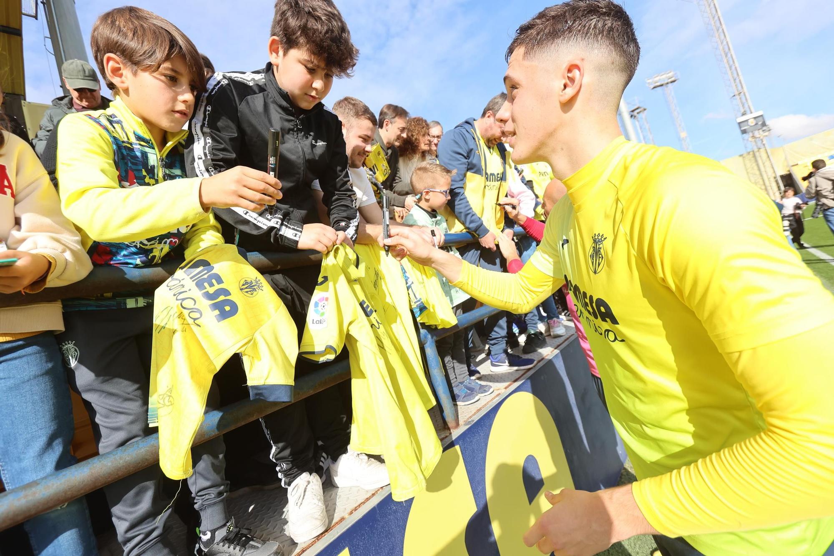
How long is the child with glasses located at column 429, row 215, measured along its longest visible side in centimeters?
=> My estimate is 116 cm.
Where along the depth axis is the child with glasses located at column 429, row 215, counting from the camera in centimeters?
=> 234 cm.
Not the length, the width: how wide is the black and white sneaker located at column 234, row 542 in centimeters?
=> I'd say 8 cm.
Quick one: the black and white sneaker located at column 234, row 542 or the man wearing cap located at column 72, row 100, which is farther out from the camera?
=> The man wearing cap is more distant.
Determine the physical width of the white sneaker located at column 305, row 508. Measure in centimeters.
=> 9 cm or so.
